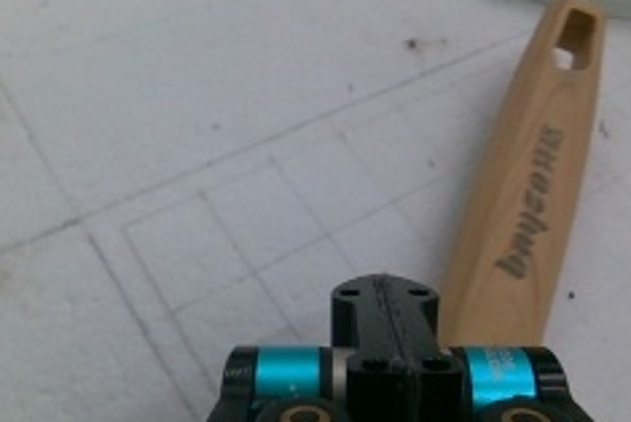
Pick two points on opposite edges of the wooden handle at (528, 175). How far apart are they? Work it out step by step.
True span ≈ 2.2 cm
Edge pixels: (481, 164), (577, 188)
Apparent span = √((577 - 481)² + (188 - 164)²) = 99 px
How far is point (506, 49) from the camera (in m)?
0.18
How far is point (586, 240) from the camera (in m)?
0.15
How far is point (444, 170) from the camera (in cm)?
15.3
